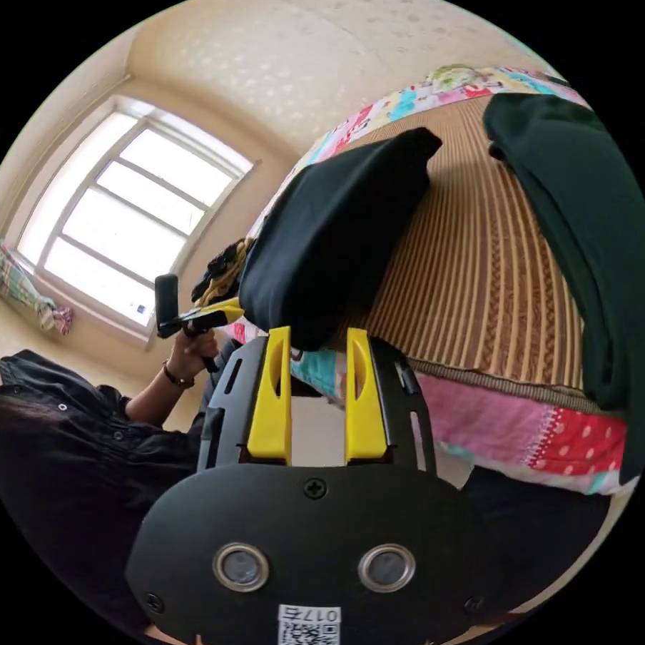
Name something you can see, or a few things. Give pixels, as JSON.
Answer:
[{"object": "pants", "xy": [579, 200]}, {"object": "window", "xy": [129, 213]}]

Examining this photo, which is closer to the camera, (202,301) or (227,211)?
(202,301)

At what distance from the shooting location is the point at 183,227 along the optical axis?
4.175 ft

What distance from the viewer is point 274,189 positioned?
1514 millimetres

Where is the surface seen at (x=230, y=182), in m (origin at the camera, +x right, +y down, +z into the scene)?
(-0.842, -1.325, 1.480)

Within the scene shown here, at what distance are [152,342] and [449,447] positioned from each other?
5.452ft

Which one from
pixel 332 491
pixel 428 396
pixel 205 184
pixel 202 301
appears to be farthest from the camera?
pixel 205 184

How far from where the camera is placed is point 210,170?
4.410ft

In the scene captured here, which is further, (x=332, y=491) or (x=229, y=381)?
(x=229, y=381)

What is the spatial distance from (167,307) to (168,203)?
5.364 feet

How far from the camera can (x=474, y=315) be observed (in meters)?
0.135

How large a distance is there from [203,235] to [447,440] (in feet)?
5.475

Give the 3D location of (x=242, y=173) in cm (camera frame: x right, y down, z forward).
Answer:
(-70.4, -137.1, 144.3)

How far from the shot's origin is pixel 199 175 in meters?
1.291

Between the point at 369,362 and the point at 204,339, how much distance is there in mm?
317

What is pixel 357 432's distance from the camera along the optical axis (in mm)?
63

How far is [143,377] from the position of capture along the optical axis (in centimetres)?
106.9

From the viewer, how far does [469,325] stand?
0.446ft
